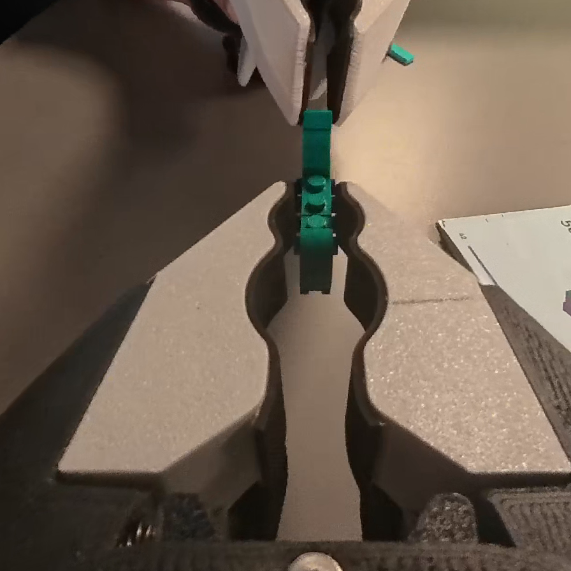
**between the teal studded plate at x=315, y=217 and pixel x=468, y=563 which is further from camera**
The teal studded plate at x=315, y=217

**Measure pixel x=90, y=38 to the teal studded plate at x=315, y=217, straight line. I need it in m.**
0.216 meters

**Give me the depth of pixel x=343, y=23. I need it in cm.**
15.0 centimeters

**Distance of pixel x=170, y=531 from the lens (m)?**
0.063 meters

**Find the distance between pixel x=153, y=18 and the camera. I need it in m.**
0.287 meters

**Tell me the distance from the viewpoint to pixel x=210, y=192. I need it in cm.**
22.1 centimeters

